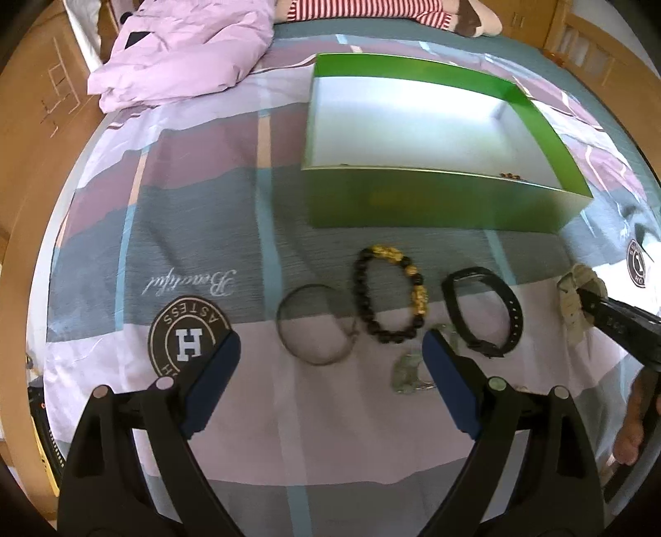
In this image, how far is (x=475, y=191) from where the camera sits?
6.12 inches

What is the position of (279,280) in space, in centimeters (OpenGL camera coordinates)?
(-4.0, -1.4, -19.3)

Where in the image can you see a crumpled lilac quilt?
(186, 54)

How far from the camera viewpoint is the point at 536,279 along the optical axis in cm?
18.3

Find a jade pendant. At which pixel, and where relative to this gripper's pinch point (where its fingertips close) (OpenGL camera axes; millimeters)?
(407, 371), offset (55, -43, -33)

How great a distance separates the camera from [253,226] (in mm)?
213

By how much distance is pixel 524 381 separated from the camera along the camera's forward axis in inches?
5.90

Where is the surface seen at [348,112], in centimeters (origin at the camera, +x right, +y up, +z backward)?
(2.2, 18.3, -27.1)

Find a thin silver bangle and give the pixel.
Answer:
(319,364)

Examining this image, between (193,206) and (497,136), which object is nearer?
(193,206)

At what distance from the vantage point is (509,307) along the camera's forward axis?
168 millimetres

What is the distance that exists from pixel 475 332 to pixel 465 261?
0.060 meters

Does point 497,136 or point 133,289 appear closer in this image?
point 133,289

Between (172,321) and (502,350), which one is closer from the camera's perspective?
(502,350)

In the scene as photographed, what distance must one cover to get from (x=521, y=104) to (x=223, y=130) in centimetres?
39.8

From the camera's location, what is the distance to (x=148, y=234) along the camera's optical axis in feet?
0.666

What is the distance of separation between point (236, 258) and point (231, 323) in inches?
2.14

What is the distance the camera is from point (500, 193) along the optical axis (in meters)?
0.154

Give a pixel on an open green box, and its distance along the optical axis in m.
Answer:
(434, 203), 0.173 m

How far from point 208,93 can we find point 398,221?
0.382 m

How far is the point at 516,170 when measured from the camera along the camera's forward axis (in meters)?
0.234

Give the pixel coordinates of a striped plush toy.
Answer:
[372,8]

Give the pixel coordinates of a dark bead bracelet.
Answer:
[359, 284]
